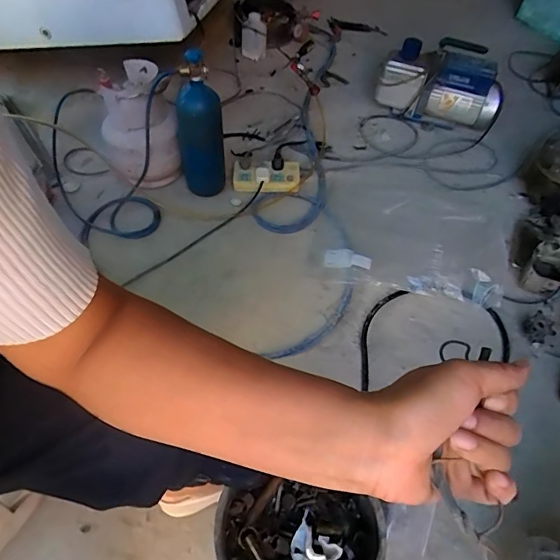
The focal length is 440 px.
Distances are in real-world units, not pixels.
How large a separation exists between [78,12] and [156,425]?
1.182m

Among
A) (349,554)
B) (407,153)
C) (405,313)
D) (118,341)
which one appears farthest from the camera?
(407,153)

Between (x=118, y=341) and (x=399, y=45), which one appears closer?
(x=118, y=341)

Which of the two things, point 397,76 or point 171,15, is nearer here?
point 171,15

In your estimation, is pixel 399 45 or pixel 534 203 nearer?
pixel 534 203

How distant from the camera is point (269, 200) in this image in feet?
3.901

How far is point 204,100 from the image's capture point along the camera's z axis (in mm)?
1038

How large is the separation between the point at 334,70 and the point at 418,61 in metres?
0.392

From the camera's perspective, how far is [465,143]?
4.532 ft

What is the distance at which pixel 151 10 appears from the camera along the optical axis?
1057mm

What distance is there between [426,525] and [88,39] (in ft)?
4.355

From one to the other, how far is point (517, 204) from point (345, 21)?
117.0cm

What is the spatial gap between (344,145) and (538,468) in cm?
97.9

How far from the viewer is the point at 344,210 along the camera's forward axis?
115.3cm

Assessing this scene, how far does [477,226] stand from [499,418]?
0.945 m

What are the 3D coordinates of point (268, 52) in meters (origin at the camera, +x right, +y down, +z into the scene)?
(-0.042, -0.837, 1.610)

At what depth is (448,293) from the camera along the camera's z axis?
39.17 inches

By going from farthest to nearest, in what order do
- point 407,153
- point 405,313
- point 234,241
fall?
point 407,153
point 234,241
point 405,313

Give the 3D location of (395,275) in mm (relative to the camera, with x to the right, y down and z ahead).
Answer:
(268, -10, 1012)

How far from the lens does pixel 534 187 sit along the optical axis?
1.176 meters

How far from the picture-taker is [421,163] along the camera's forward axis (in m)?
1.314

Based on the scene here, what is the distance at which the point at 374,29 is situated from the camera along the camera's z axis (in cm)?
175.0

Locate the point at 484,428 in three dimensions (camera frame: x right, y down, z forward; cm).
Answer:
(12.0, 8.7, 25.6)
